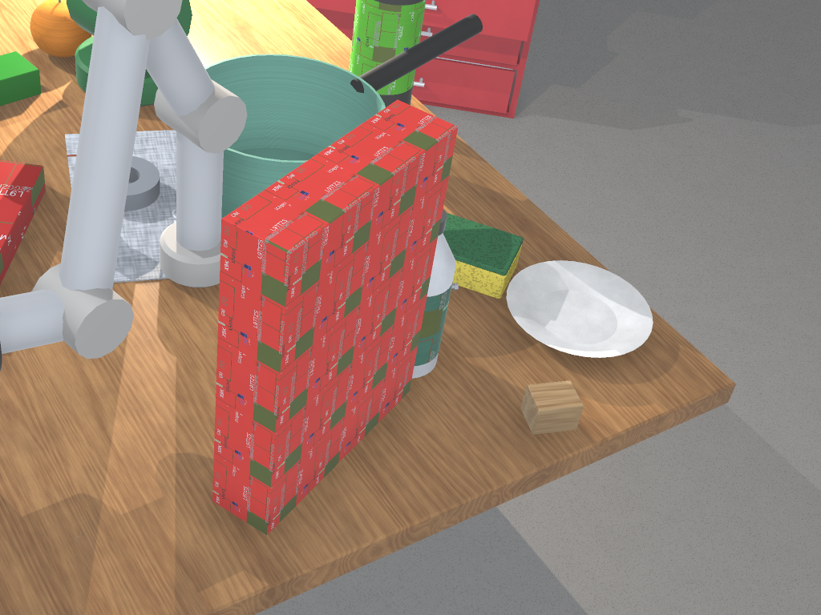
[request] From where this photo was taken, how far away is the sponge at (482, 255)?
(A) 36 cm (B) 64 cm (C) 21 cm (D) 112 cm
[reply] D
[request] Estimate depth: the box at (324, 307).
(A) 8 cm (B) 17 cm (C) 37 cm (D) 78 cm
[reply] D
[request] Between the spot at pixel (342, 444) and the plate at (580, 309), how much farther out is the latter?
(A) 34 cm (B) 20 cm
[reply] B
